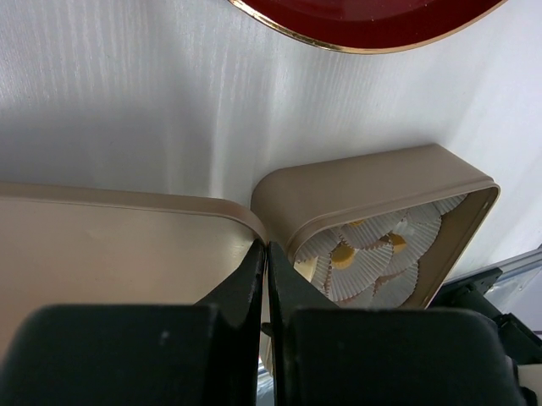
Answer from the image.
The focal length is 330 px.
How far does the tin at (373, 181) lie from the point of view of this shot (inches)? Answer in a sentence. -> From where the picture was taken, the tin at (373, 181) is about 8.7 in away.
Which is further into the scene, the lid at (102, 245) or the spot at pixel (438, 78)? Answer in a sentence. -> Between the spot at pixel (438, 78) and the lid at (102, 245), the one that lies farther from the camera is the spot at pixel (438, 78).
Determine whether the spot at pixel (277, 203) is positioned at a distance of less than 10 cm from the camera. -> no
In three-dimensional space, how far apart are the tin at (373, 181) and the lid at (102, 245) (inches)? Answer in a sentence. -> As the crow flies, the tin at (373, 181) to the lid at (102, 245) is 6.5 in.
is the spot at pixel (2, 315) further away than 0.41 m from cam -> no
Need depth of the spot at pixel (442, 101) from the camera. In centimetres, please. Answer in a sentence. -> From the lens, the spot at pixel (442, 101) is about 24.9 cm away.
